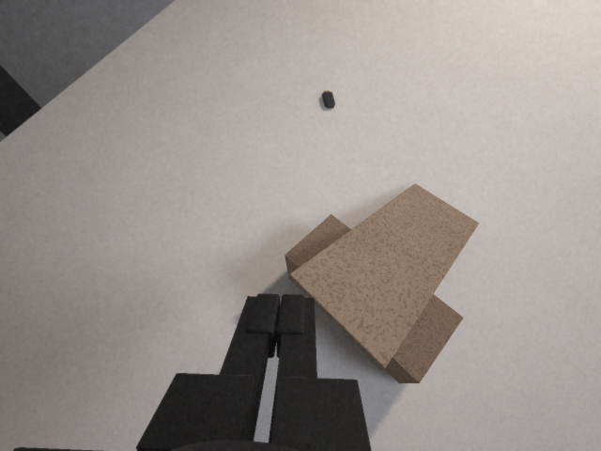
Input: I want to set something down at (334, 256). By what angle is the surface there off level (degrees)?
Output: 20 deg
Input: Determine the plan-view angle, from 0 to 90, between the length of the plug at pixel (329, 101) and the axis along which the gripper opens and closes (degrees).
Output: 82 deg
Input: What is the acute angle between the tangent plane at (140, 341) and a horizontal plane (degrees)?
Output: 0 deg
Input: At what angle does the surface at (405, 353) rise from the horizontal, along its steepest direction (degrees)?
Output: 0 deg
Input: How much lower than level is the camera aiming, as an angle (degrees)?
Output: 58 deg
